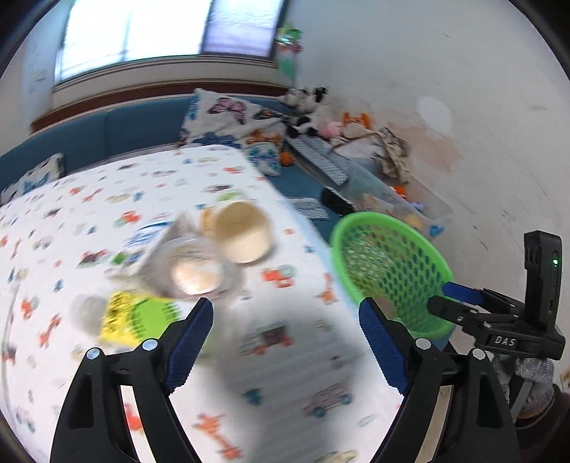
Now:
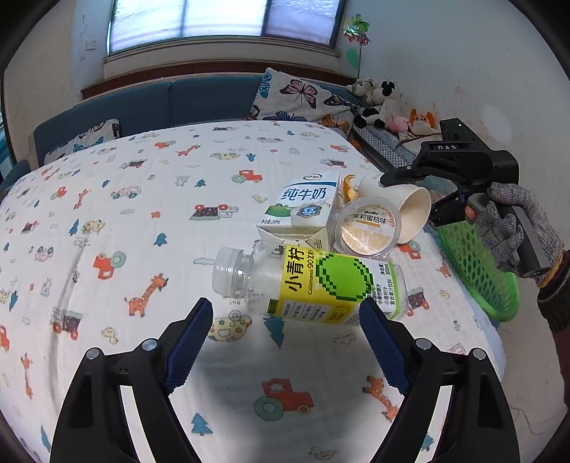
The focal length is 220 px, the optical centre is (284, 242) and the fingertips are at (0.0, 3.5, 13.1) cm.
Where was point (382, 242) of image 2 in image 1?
[209, 281]
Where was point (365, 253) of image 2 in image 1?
[193, 293]
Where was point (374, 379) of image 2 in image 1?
[208, 417]
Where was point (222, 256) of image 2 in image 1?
[76, 303]
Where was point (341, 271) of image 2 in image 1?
[152, 315]
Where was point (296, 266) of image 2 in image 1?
[113, 312]
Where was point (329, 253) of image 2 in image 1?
[148, 297]
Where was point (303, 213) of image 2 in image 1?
[130, 260]
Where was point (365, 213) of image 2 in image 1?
[187, 253]
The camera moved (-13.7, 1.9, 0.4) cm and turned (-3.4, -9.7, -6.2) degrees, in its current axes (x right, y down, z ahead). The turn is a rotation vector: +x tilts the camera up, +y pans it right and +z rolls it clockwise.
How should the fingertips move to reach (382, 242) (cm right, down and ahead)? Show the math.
In image 1: (209, 281)
Lens distortion: too large to triangulate
Estimated depth ≈ 20.7 cm
Right of the camera ≈ 9.9 cm
Down from the camera ≈ 0.0 cm
Offset = (right, down, depth) − fingertips = (9.9, 0.0, 20.7) − (0.0, 3.5, 13.1) = (9.9, -3.5, 7.6) cm
Would the fingertips close on that exact spot? no
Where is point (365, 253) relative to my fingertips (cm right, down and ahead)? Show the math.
In image 1: (193, 293)
Lens distortion: too large to triangulate
Estimated depth ≈ 21.2 cm
Right of the camera ≈ 8.3 cm
Down from the camera ≈ 1.1 cm
Offset = (right, down, depth) − fingertips = (8.3, 1.1, 21.2) − (0.0, 3.5, 13.1) = (8.3, -2.4, 8.1) cm
Would the fingertips close on that exact spot? no
